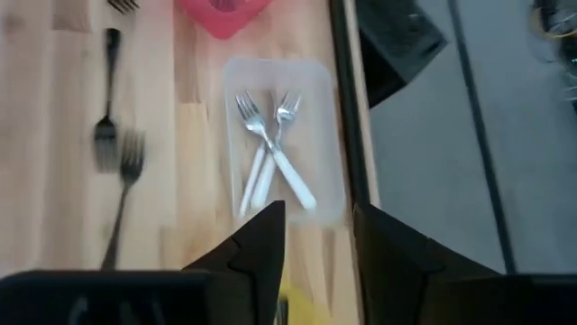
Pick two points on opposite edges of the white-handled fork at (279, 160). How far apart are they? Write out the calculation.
Actual size ≈ 17.5 cm
Endpoints: (237, 95), (310, 209)
Apparent size = sqrt((310 - 237)^2 + (209 - 95)^2) = 135 px
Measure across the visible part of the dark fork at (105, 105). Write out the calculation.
Actual size ≈ 17.2 cm
Endpoints: (104, 171), (108, 29)
Apparent size = sqrt((108 - 104)^2 + (171 - 29)^2) = 142 px
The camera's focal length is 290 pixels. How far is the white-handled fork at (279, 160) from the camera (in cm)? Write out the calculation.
Distance from the camera = focal length * actual size / apparent size = 290 * 17.5 / 135 = 37.6 cm
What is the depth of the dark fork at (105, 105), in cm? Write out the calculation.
Distance from the camera = focal length * actual size / apparent size = 290 * 17.2 / 142 = 35.1 cm
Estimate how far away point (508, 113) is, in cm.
175.7
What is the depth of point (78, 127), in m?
0.320
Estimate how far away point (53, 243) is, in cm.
29.6
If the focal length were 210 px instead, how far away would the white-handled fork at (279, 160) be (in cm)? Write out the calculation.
Distance from the camera = focal length * actual size / apparent size = 210 * 17.5 / 135 = 27.2 cm
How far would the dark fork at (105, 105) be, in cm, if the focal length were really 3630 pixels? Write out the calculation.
Distance from the camera = focal length * actual size / apparent size = 3630 * 17.2 / 142 = 439.7 cm
